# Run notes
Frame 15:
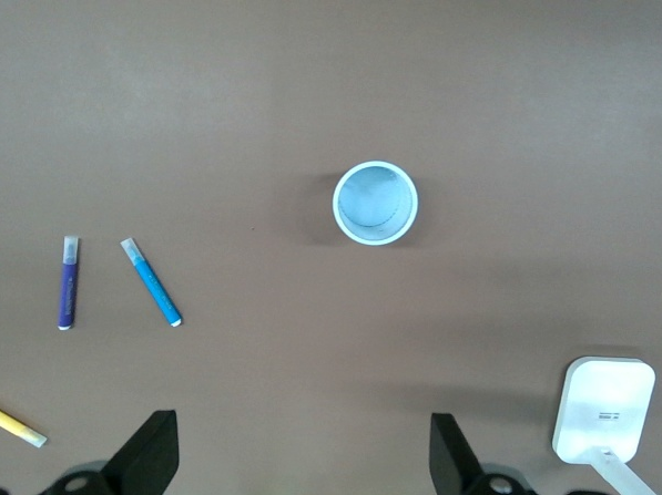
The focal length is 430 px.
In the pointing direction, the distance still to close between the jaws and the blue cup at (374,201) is 15.7 in.
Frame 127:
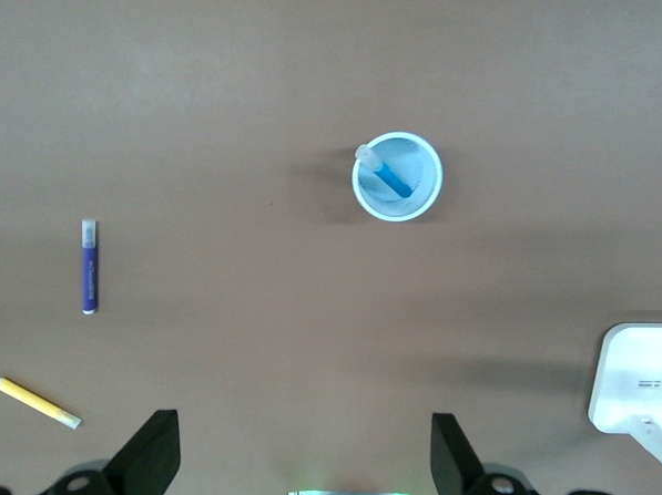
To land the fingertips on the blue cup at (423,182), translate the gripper 4.6 in right, 4.7 in up and 14.3 in forward.
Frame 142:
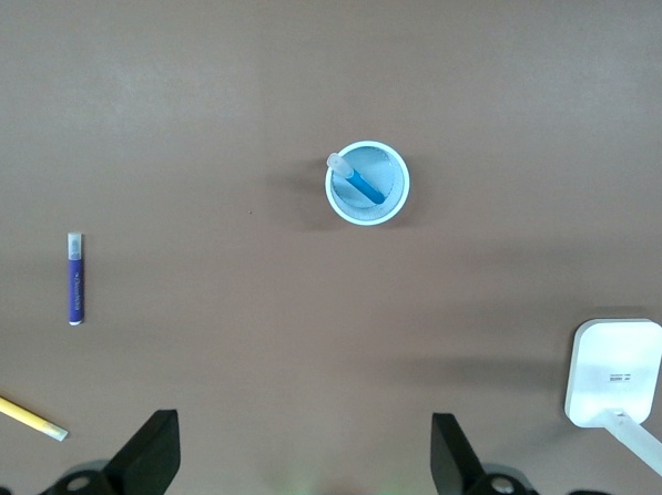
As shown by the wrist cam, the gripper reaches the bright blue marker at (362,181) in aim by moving up.
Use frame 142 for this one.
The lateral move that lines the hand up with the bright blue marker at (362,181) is 1.8 in right.
